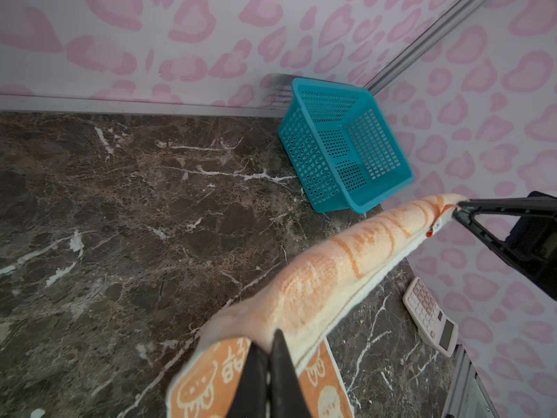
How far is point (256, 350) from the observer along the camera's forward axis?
80 millimetres

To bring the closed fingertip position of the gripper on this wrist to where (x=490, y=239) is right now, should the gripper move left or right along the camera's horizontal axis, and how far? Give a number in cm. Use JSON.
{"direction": "right", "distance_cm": 20.4}

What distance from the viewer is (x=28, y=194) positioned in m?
0.232

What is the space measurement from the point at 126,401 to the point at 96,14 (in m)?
0.378

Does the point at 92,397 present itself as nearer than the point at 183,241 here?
Yes

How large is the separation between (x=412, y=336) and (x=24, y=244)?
700mm

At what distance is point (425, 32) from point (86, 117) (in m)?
0.721

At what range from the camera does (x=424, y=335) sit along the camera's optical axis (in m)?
0.563

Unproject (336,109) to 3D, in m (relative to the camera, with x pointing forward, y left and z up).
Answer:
(0.612, -0.148, 0.240)

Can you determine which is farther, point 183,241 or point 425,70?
point 425,70

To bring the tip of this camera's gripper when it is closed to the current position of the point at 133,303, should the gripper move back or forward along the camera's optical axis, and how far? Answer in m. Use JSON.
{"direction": "forward", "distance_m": 0.162}

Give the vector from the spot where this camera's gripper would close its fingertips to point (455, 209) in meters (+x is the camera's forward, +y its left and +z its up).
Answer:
(0.138, -0.174, 0.050)

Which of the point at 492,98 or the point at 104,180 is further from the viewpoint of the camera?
the point at 492,98

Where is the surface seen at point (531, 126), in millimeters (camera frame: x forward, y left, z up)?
(523, -532, 162)

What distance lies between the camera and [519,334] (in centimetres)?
60.9

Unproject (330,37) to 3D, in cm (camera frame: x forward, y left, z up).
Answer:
(44.5, -9.7, 30.1)

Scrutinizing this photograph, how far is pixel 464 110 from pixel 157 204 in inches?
27.66

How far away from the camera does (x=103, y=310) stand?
238mm

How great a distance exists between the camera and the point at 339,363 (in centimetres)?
40.4

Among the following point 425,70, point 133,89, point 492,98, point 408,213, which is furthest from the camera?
point 425,70

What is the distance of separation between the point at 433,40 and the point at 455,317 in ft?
2.256

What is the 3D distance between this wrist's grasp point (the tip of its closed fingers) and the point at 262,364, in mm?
21

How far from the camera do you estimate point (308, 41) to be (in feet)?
1.401

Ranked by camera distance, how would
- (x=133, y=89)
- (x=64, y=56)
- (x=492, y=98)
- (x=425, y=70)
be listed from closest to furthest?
1. (x=64, y=56)
2. (x=133, y=89)
3. (x=492, y=98)
4. (x=425, y=70)

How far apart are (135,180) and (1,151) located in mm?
126

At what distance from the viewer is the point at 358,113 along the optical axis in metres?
0.672

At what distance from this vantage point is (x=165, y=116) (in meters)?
0.363
